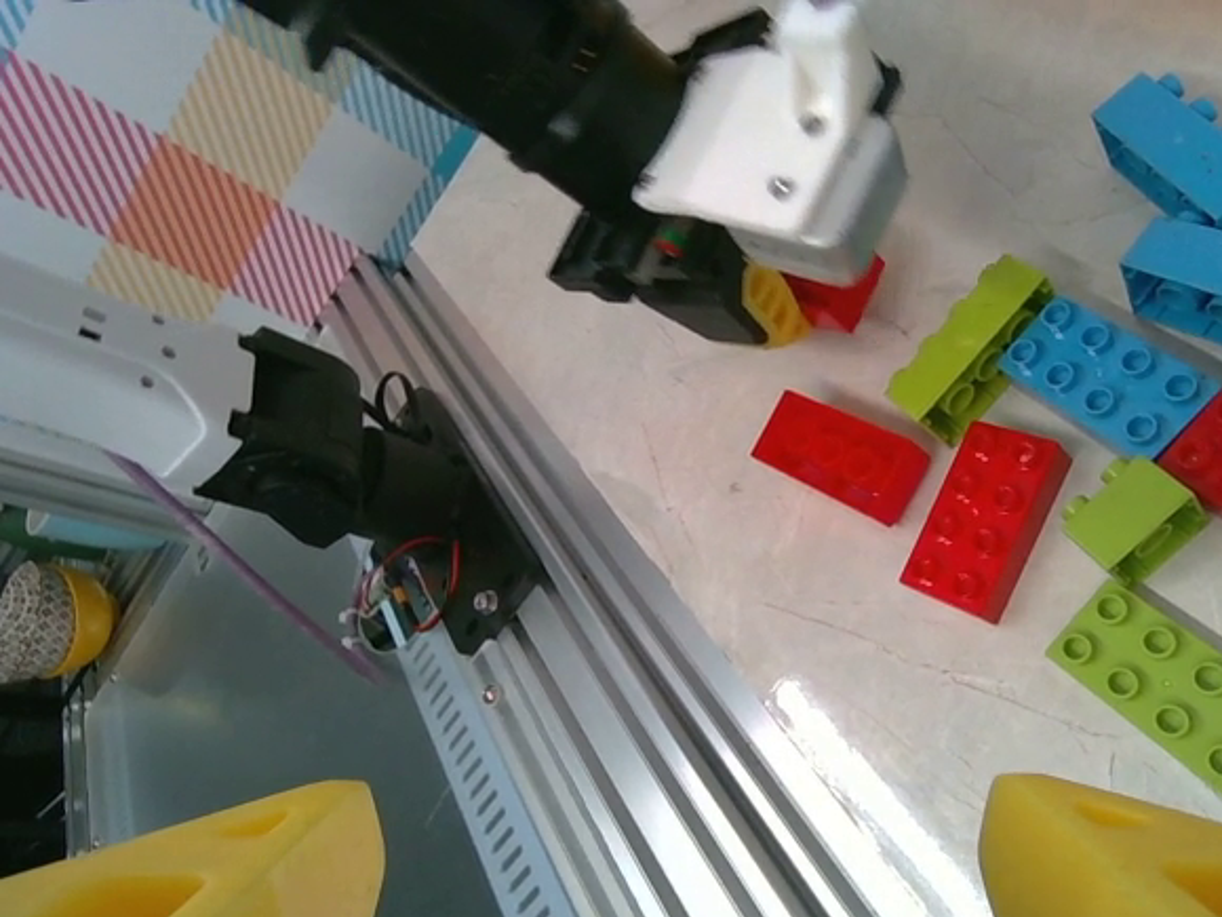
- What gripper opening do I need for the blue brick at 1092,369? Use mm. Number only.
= 33
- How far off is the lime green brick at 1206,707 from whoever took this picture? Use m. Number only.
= 0.233
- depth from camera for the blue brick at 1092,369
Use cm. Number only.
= 27.0
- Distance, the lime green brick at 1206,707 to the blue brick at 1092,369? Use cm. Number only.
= 10.9
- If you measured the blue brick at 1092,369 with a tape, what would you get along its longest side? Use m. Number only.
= 0.062
